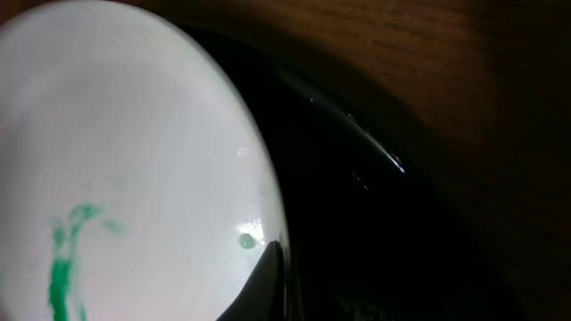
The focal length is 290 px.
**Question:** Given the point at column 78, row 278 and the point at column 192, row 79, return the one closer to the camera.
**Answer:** the point at column 192, row 79

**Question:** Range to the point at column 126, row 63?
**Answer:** 13.0 centimetres

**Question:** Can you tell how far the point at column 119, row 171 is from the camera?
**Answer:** 13.7 centimetres

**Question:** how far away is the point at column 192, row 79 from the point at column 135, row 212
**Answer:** 6.7 centimetres

